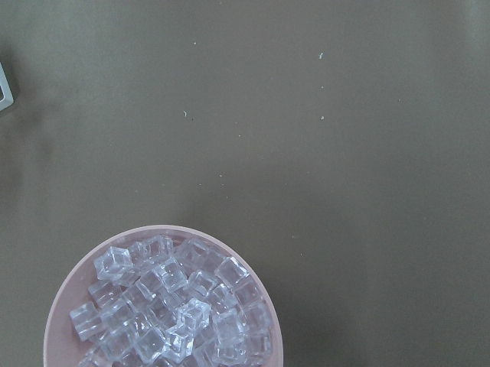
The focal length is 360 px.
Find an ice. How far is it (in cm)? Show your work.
Position in the image: (115, 263)
Endpoints: (97, 276), (128, 252)
Apparent size = sqrt((128 - 97)**2 + (276 - 252)**2) = 39 px
Real size ~ 3.2 cm
Distance = focal length * real size / apparent size = 360 * 3.2 / 39 = 29.5 cm
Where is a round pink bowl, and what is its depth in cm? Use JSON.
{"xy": [63, 351], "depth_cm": 30.7}
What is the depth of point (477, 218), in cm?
34.9
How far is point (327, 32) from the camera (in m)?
0.397
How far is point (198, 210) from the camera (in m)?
0.392
